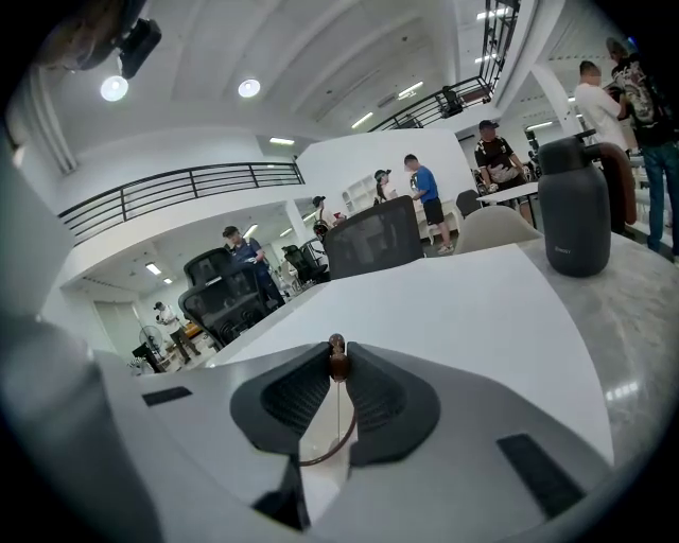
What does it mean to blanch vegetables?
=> Boil briefly, then cool in ice water
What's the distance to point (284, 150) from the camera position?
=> Close to 13.6 feet.
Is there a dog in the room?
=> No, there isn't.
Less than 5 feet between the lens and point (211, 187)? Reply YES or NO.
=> NO
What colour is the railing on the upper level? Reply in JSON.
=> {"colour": "black"}
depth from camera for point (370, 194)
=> The camera is 10.6 feet from point (370, 194).
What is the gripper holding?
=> A small brown object
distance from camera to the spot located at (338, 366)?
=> Estimated at 0.3 feet.
